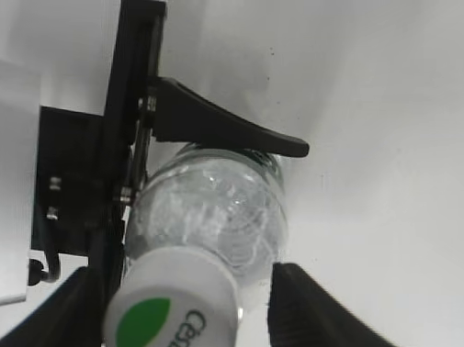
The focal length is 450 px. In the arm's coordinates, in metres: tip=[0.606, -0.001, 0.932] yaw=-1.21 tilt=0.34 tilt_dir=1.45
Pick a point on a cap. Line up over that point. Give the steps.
Cap: pixel (171, 335)
Where the gripper would land: (186, 298)
Gap right in the picture ≈ 0.006 m, ignoring height (the point only appears left of the landing spot because of the viewpoint)
Gap up in the picture ≈ 0.008 m, ignoring height (the point only appears below the landing spot because of the viewpoint)
Picture right, in the arm's axes = (cos(yaw), sin(yaw)) = (cos(-1.21), sin(-1.21)) = (0.353, -0.936)
Picture up, in the arm's axes = (-sin(yaw), cos(yaw)) = (0.936, 0.353)
Move = gap right * picture right + gap up * picture up = 0.006 * (0.353, -0.936) + 0.008 * (0.936, 0.353) = (0.010, -0.003) m
Target = tip + move = (0.606, -0.001) + (0.010, -0.003) = (0.616, -0.004) m
Distance to move = sqrt(0.010^2 + (-0.003)^2) = 0.010 m
Already lined up (within 0.02 m)? 0.010 < 0.02, so yes
